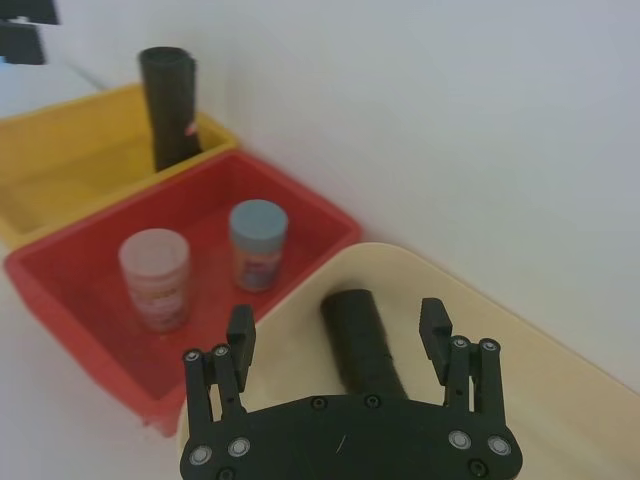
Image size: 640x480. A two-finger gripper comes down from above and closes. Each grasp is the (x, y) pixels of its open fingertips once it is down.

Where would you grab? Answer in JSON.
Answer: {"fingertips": [[217, 240], [295, 244]]}

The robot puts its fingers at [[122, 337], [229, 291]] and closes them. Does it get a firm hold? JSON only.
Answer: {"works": false, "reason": "slips"}

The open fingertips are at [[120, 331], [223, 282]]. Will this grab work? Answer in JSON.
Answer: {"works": false, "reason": "slips"}

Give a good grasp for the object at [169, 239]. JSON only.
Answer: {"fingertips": [[112, 288], [204, 265]]}

